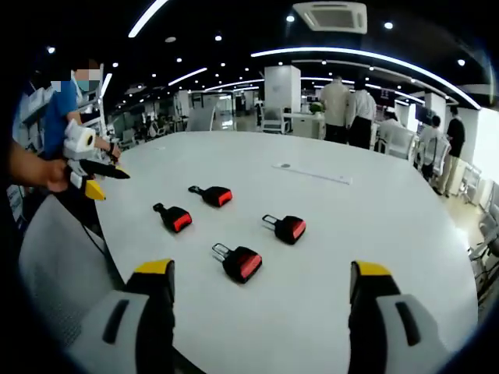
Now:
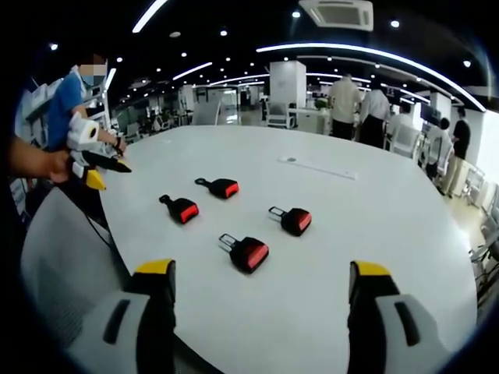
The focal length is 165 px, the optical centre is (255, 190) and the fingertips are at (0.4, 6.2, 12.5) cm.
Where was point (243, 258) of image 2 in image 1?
[236, 268]
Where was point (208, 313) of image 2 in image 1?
[203, 323]
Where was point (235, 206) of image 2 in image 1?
[228, 214]
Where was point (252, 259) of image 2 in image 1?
[245, 269]
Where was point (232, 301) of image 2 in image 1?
[226, 311]
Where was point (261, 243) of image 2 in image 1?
[254, 253]
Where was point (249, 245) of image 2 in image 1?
[242, 254]
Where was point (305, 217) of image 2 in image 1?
[299, 225]
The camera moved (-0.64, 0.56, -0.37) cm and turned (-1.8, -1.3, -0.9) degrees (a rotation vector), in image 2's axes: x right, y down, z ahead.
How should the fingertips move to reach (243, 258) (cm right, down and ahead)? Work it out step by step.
Match in image 1: (236, 268)
Lens distortion: small
Corrected for the turn = (236, 268) rotated by (1.8, 1.3, 0.9) degrees = (239, 261)
Parallax in x = 239 - 243 = -4 px, too small to triangulate
Depth by eye ~ 22.3 cm
Right of the camera ~ -1.8 cm
Down from the camera ~ 9.9 cm
Offset = (right, down, depth) - fingertips = (-1.8, 9.9, 22.3) - (0.4, 6.2, 12.5) = (-2.2, 3.7, 9.8) cm
Between the fingers? no
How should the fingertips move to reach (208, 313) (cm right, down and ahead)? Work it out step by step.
Match in image 1: (203, 323)
Lens distortion: too large to triangulate
Depth by eye ~ 16.6 cm
Right of the camera ~ -6.2 cm
Down from the camera ~ 16.3 cm
Offset = (right, down, depth) - fingertips = (-6.2, 16.3, 16.6) - (0.4, 6.2, 12.5) = (-6.6, 10.1, 4.1) cm
Between the fingers? no
